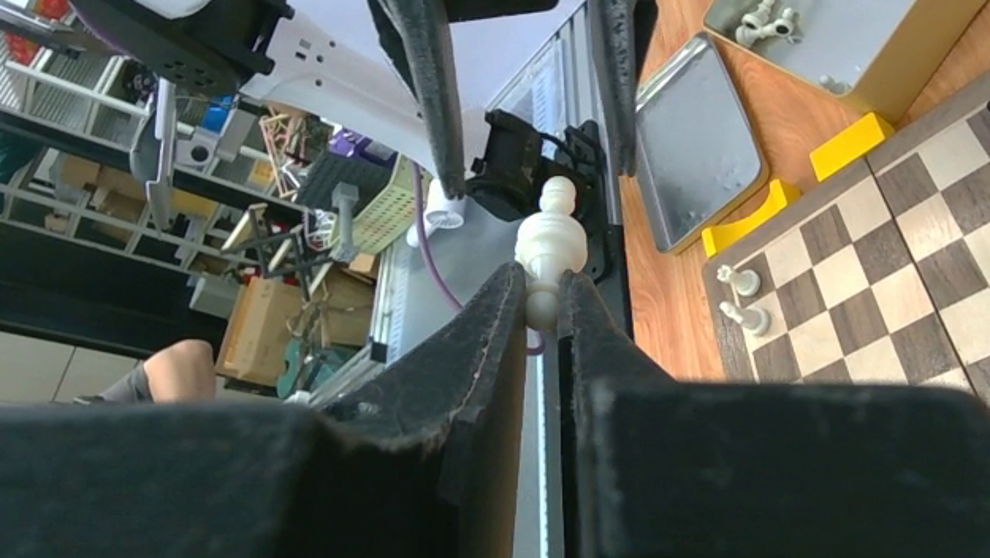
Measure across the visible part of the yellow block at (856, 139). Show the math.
Physical size ≈ 5.2 cm
Endpoints: (814, 169), (885, 120)
Size in the image = sqrt((885 - 814)^2 + (169 - 120)^2) = 86 px
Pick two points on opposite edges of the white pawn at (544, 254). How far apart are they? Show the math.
Physical size ≈ 1.6 cm
Endpoints: (515, 254), (586, 254)
Size in the image = 586 - 515 = 71 px
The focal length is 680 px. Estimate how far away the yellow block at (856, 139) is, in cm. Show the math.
Depth = focal length * physical size / size in the image = 680 * 5.2 / 86 = 41.1 cm
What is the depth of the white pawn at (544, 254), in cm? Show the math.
Depth = focal length * physical size / size in the image = 680 * 1.6 / 71 = 15.3 cm
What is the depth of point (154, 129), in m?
0.81
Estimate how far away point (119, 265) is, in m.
4.27
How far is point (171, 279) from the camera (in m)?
4.43
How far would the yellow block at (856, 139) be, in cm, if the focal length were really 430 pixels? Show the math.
Depth = focal length * physical size / size in the image = 430 * 5.2 / 86 = 26.0 cm
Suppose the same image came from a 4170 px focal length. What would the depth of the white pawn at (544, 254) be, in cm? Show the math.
Depth = focal length * physical size / size in the image = 4170 * 1.6 / 71 = 94.0 cm
